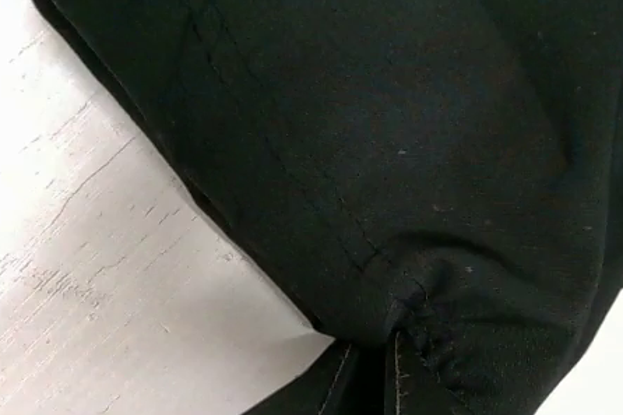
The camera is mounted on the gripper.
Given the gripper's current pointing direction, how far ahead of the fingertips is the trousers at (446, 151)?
2.8 cm
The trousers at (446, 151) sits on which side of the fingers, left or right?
right
